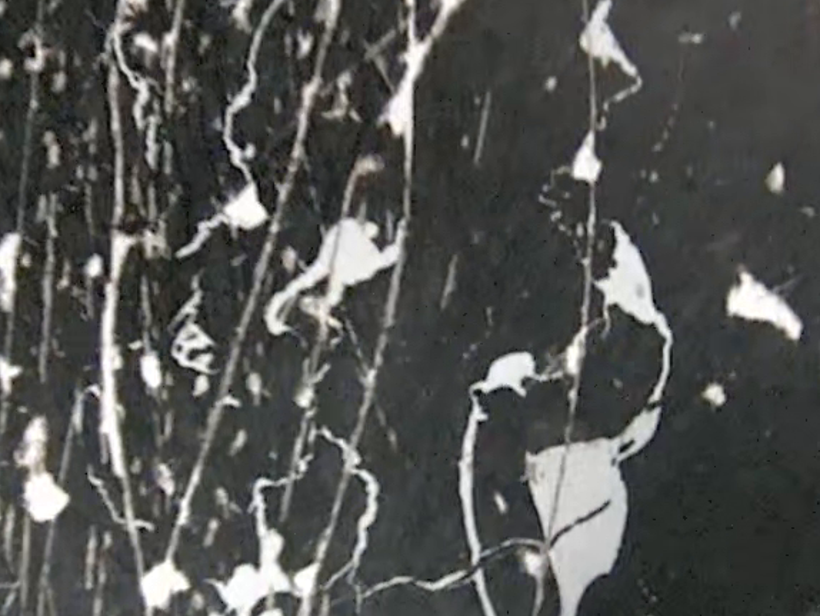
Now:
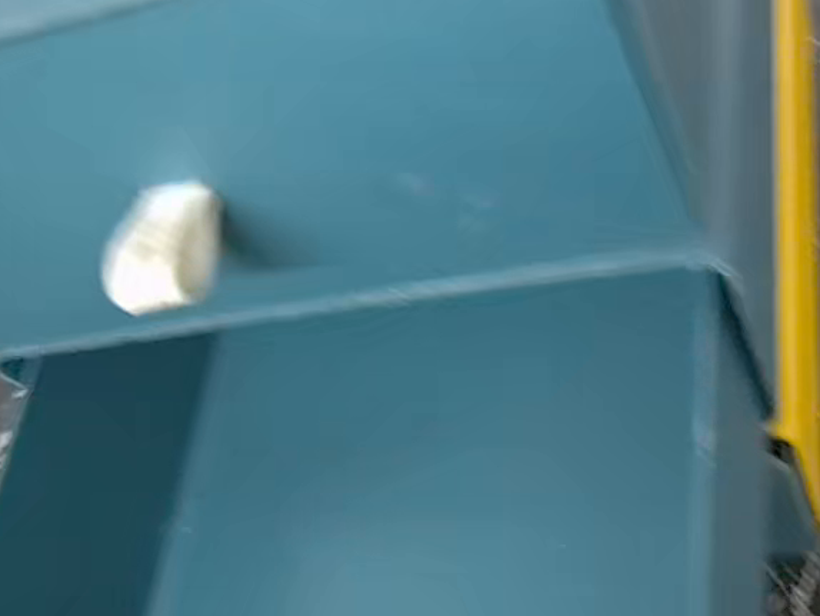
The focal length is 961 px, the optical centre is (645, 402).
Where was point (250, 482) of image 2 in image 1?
out of view
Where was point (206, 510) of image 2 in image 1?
out of view
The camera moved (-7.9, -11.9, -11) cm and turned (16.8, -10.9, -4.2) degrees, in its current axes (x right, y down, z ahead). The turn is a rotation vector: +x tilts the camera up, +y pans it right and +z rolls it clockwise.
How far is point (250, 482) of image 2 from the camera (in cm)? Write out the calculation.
Match in image 1: out of view, so can't triangulate
Estimated depth ≈ 28.4 cm
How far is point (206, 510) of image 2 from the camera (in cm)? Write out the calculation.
Match in image 1: out of view, so can't triangulate
Estimated depth ≈ 28.6 cm
